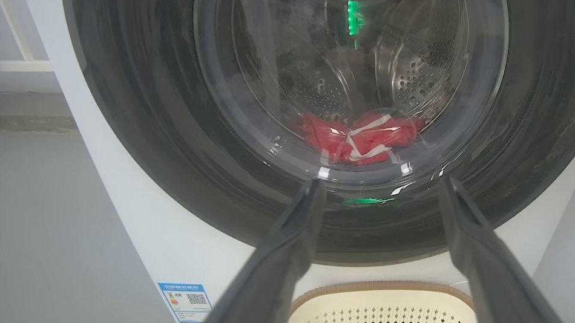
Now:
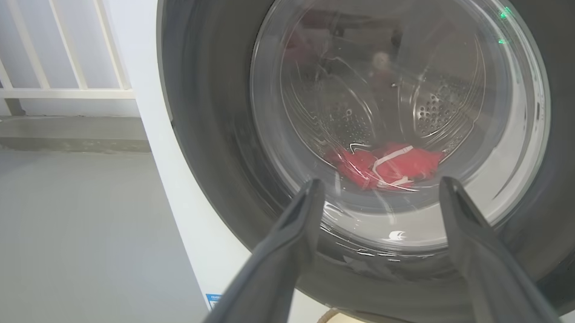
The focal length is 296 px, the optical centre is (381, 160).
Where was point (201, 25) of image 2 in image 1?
out of view
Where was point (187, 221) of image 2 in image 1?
[128, 202]
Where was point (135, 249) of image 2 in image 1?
[88, 235]
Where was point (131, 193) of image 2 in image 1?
[85, 174]
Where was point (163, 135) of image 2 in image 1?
[86, 97]
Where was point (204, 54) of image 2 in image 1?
out of view
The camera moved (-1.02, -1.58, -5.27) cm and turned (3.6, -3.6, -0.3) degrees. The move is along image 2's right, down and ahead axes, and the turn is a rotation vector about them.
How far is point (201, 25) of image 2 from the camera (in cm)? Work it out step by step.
Match in image 1: out of view, so can't triangulate
Depth ≈ 28.9 cm
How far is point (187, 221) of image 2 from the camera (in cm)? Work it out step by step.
Match in image 1: (128, 202)
Lens distortion: too large to triangulate
Depth ≈ 42.3 cm
